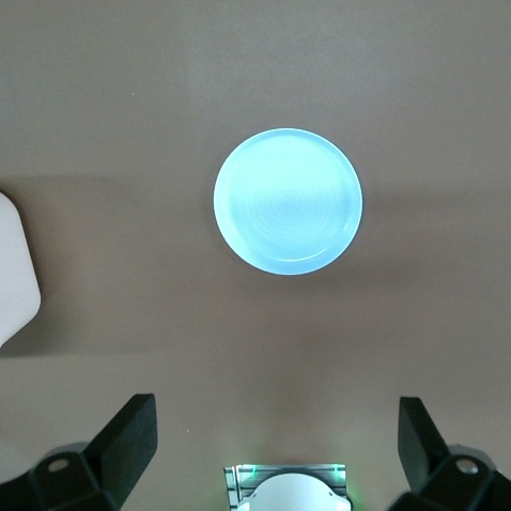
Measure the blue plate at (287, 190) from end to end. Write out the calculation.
Actual size ≈ 18.3 cm
Opposite edges: (214, 201), (361, 201)
Size in pixels = 361 − 214 = 147 px
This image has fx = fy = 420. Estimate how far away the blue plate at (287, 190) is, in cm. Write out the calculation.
Distance = focal length × actual size / size in pixels = 420 × 18.3 / 147 = 52.3 cm
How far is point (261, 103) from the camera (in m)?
0.49
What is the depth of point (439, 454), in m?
0.11
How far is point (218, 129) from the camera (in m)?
0.50
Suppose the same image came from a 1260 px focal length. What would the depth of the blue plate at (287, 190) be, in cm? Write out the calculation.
Distance = focal length × actual size / size in pixels = 1260 × 18.3 / 147 = 156.9 cm
